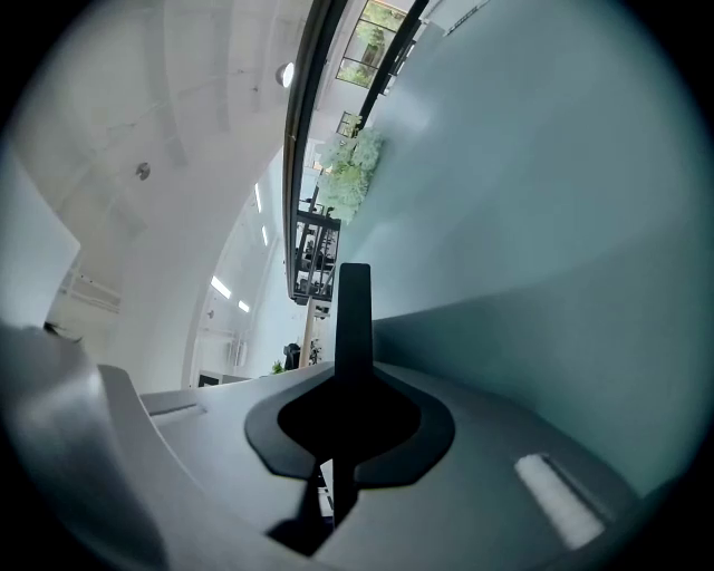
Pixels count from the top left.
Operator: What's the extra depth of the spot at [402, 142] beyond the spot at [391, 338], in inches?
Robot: around 1.6 inches
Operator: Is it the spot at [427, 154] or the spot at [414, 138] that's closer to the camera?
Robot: the spot at [427, 154]
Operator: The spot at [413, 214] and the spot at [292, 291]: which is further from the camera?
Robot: the spot at [292, 291]
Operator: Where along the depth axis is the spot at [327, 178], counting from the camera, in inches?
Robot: around 10.2 inches
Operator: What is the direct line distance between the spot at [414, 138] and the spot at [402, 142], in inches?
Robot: around 1.4 inches
